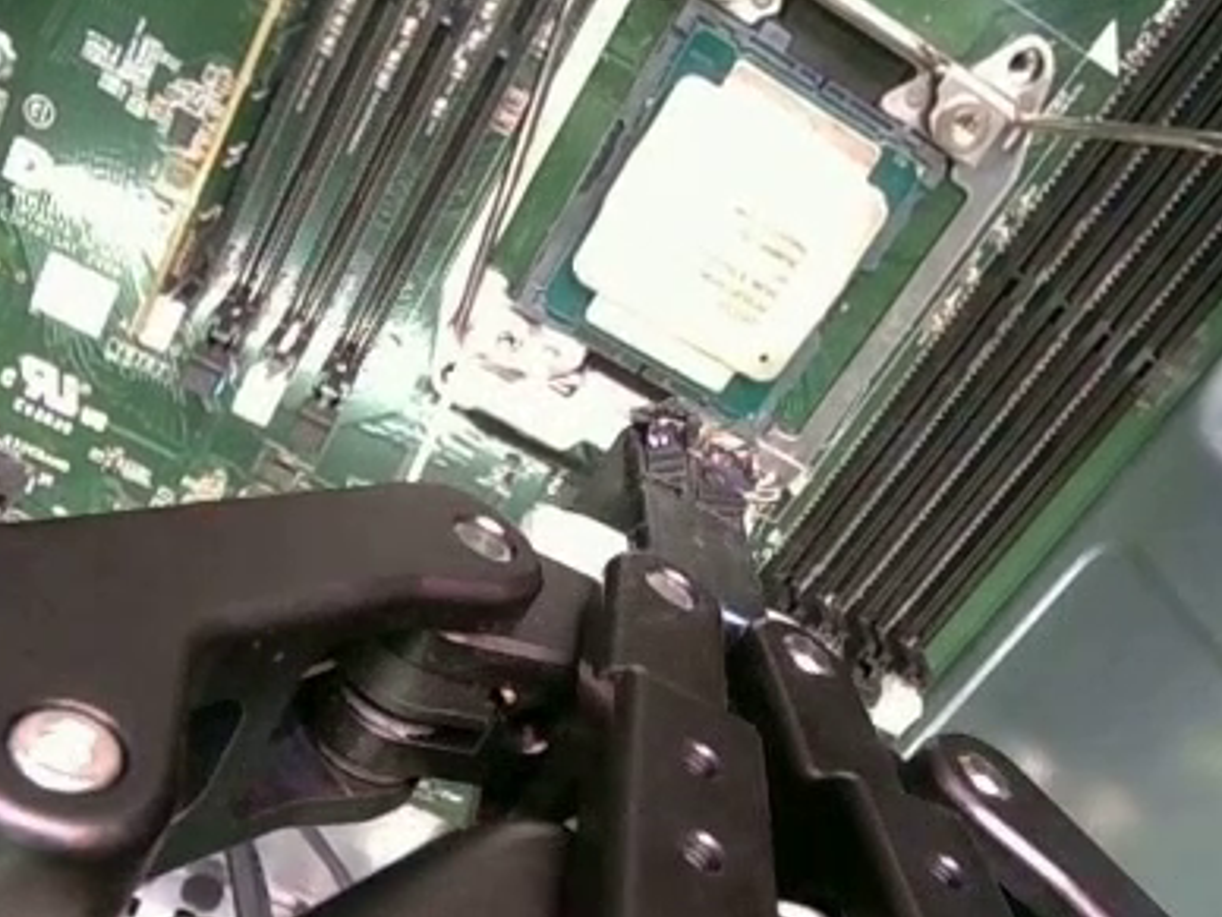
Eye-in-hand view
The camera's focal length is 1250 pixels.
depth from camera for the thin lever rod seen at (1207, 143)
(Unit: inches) 6.2
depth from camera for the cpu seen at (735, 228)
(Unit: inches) 8.2
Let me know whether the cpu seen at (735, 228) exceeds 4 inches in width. No
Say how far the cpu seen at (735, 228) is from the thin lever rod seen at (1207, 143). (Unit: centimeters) 7.3
